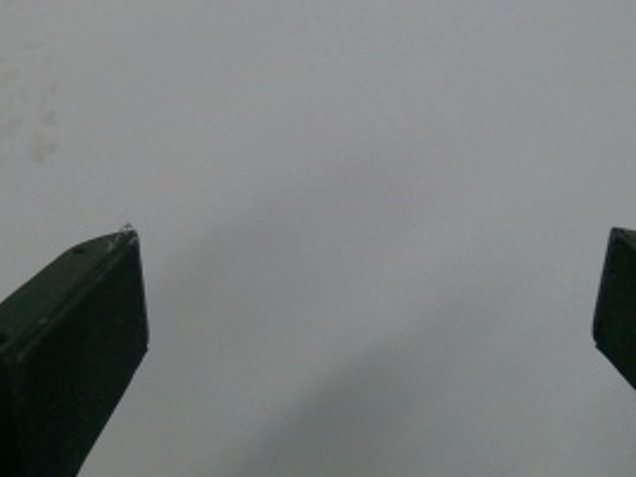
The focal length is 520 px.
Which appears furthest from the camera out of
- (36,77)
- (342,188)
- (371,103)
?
(36,77)

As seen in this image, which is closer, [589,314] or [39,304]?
[39,304]

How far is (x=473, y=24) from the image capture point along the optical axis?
0.769 ft

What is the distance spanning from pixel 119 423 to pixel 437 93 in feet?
0.551

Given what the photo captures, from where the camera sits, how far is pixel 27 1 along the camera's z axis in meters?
0.306

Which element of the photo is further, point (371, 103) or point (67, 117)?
point (67, 117)

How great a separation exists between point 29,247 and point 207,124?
85 mm

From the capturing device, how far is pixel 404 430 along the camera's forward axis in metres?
0.139

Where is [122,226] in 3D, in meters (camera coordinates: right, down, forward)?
(-0.074, -0.005, 0.195)

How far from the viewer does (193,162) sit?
0.683 ft

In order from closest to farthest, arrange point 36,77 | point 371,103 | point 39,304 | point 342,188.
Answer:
point 39,304 < point 342,188 < point 371,103 < point 36,77

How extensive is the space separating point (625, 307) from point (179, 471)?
117 mm

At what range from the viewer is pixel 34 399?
0.064 metres

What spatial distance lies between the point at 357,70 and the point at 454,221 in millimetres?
91

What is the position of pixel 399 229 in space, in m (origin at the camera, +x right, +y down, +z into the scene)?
(0.028, -0.003, 0.176)

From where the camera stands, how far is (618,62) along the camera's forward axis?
0.208 metres

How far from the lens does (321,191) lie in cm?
19.0

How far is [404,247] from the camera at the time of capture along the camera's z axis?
172 millimetres

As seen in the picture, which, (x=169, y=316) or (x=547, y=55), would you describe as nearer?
(x=169, y=316)

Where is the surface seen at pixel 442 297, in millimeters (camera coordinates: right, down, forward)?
(38, 18, 160)

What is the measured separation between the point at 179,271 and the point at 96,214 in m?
0.048

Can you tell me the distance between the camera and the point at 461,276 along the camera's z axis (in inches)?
6.42

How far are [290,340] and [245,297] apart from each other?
22mm
